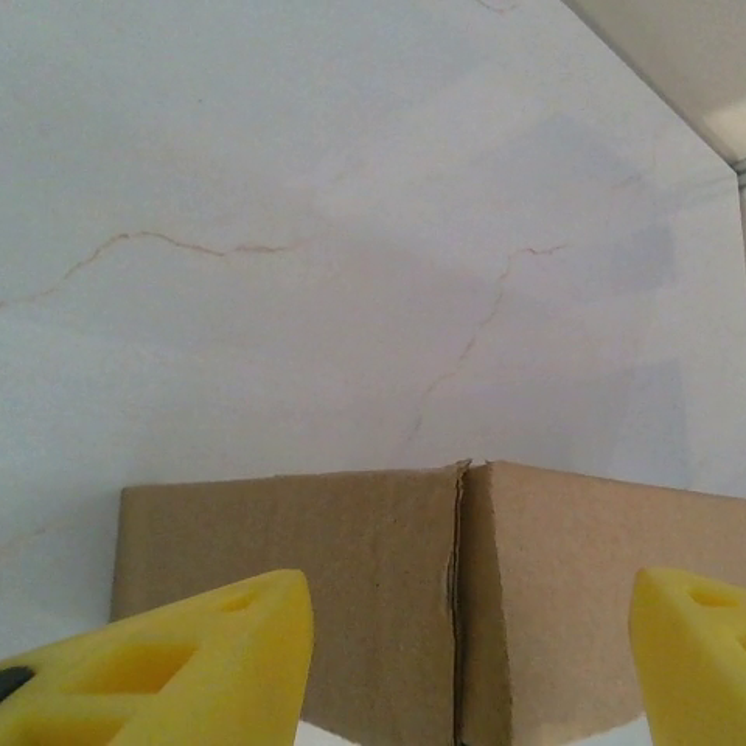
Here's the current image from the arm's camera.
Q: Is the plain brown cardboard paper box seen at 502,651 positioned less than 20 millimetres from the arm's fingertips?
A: yes
